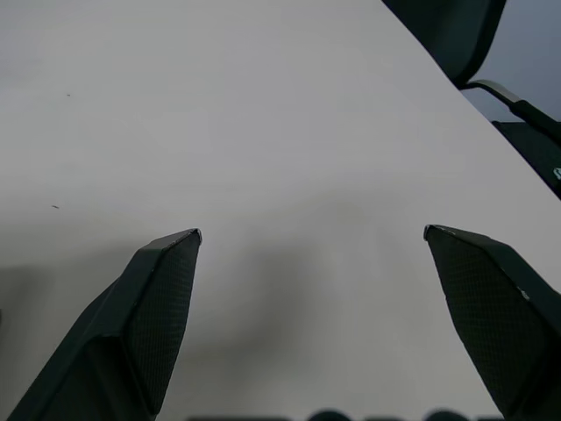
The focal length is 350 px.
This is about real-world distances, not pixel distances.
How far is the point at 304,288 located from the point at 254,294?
0.02 metres

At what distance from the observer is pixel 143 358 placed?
6.5 cm

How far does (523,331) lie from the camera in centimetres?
6.4

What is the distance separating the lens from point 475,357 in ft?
0.26

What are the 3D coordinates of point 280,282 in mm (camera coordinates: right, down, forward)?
(2, 28, 133)

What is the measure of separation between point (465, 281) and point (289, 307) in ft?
0.21

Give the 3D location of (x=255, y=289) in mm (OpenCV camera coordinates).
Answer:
(-8, 30, 128)

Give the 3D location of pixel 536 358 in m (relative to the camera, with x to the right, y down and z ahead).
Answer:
(0.047, 0.027, 0.062)

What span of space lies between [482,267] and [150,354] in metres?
0.07

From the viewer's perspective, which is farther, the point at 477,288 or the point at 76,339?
the point at 477,288

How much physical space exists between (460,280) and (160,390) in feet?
0.24

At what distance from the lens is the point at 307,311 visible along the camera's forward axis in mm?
127

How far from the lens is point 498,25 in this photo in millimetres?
763

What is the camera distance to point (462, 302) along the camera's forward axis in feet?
0.28

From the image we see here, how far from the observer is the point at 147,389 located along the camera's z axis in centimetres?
6.6

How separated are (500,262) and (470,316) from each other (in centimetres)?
1.8

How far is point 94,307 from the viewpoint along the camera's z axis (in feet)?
0.21

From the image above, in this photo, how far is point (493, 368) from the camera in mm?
73

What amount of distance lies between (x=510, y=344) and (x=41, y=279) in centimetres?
13.9
